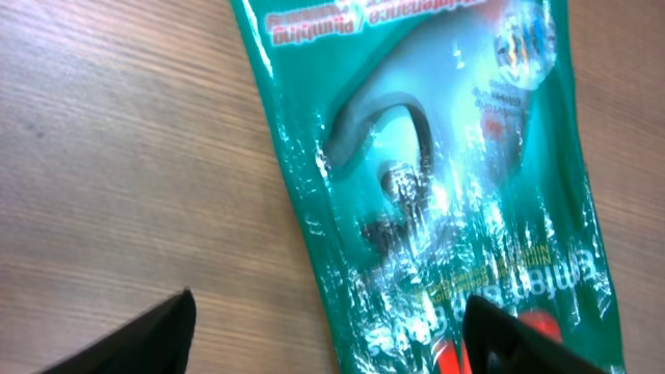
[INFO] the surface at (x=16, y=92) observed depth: 119 mm.
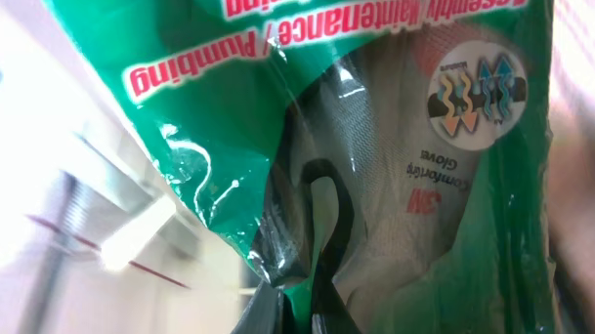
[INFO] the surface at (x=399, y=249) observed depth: 92 mm.
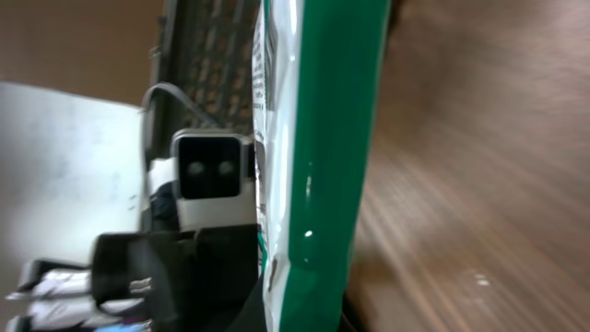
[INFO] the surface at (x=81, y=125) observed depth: 2142 mm.
